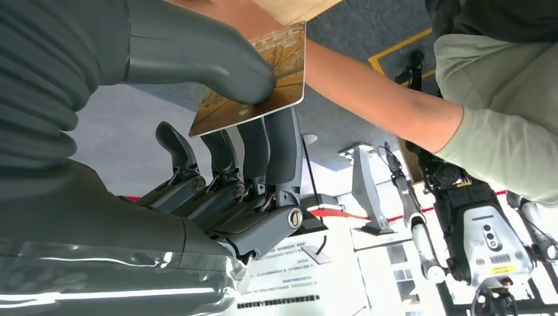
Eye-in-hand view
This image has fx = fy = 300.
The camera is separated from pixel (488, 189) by 44.8 in.
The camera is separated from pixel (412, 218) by 50.2 in.
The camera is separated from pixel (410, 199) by 52.0 in.
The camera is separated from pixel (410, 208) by 51.2 in.
